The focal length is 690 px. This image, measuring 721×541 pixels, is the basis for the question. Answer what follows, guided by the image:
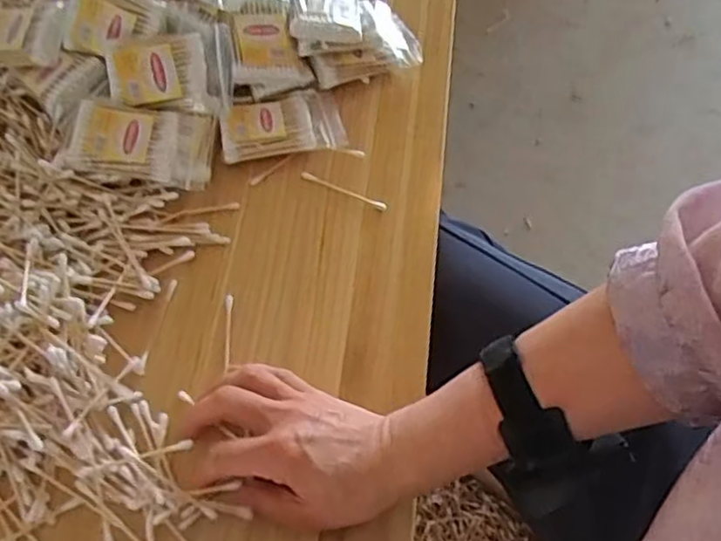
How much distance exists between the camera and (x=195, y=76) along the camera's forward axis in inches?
20.90

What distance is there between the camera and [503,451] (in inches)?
14.98

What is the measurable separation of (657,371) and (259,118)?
35.3 centimetres

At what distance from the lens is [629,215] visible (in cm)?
112.7

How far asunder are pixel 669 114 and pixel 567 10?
277mm

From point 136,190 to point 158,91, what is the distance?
0.077 metres

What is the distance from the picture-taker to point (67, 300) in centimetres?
45.2

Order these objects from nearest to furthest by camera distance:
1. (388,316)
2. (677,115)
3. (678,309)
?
1. (678,309)
2. (388,316)
3. (677,115)

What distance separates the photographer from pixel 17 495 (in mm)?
420

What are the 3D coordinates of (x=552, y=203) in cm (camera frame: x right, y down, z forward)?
(31.8, -11.1, 114.1)

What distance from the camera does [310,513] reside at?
40.2cm

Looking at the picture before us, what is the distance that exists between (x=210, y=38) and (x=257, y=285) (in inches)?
7.70

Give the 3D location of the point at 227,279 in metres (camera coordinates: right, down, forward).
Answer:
(-0.097, 0.007, 0.504)

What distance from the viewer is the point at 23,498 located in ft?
1.380

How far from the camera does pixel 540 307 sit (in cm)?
51.7

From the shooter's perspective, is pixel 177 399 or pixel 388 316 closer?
pixel 177 399

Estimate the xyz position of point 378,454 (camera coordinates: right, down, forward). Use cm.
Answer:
(1.1, 10.5, 39.5)

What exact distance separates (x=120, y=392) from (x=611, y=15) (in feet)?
3.889

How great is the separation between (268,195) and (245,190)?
1.8 centimetres

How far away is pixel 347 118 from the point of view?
567 mm

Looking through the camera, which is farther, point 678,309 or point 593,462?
point 593,462

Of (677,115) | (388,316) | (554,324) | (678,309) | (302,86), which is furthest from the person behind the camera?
(677,115)

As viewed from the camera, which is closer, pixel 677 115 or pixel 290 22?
pixel 290 22
